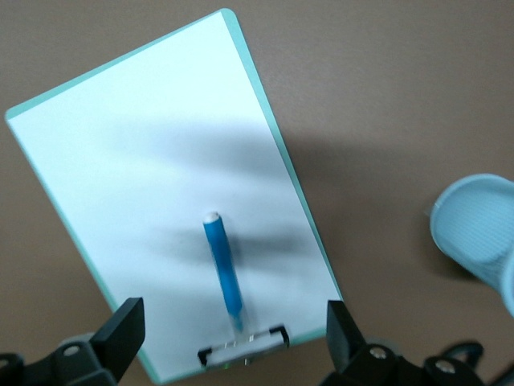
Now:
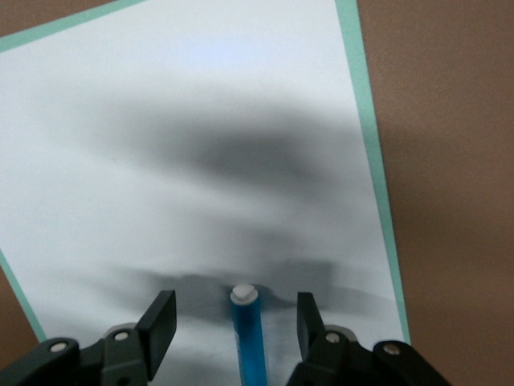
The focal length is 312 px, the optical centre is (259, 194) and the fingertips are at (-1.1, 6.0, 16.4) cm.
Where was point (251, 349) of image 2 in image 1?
[222, 261]
